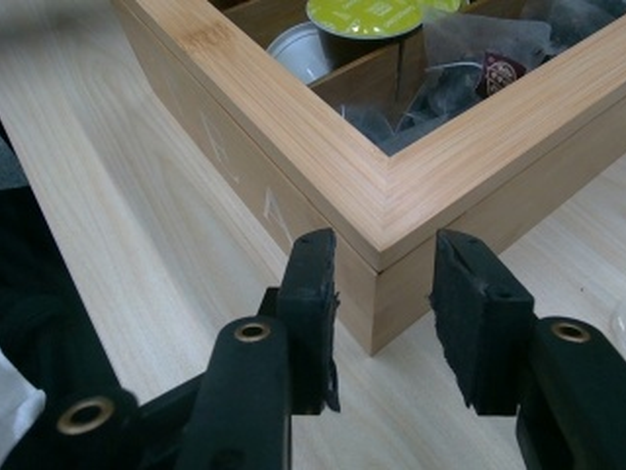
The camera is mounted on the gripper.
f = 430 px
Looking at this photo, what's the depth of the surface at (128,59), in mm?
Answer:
315mm.
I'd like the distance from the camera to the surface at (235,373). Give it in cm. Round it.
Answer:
6cm.
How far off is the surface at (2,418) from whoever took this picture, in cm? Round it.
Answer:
20cm.
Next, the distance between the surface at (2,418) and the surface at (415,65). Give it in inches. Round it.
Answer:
10in.
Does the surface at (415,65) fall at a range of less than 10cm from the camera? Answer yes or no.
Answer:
No.
